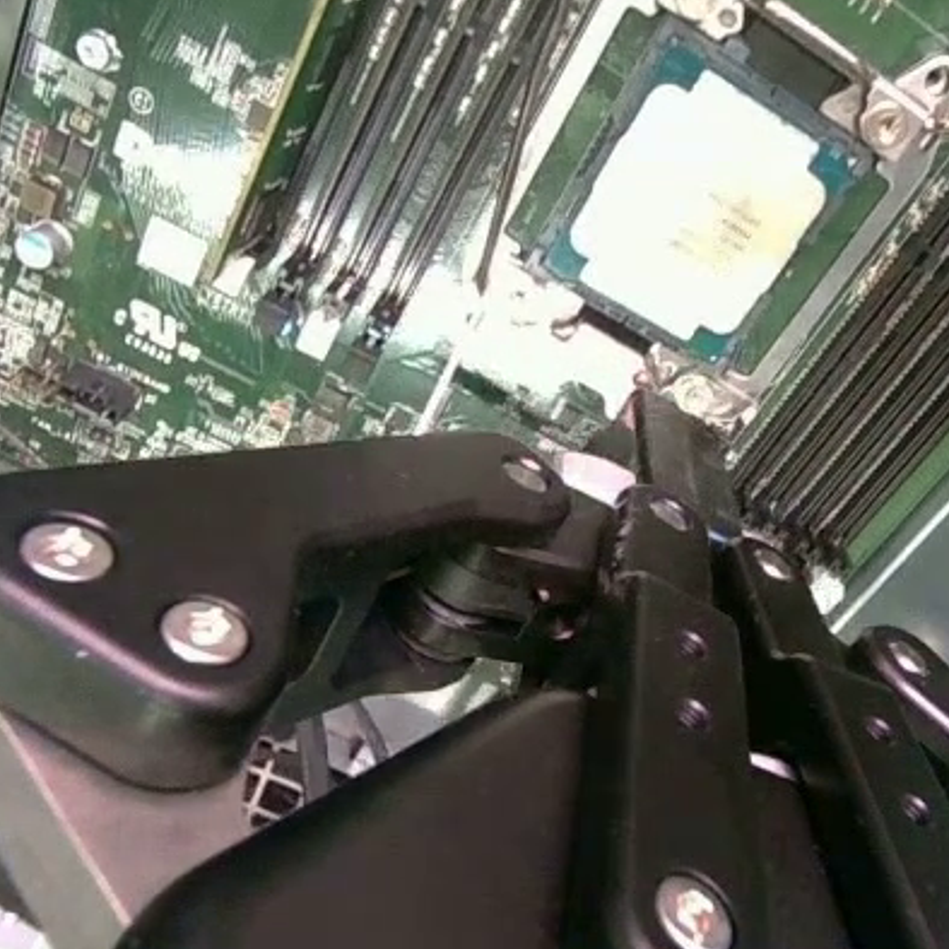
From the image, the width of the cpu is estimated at 4.4 cm.
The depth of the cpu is 19.8 cm.
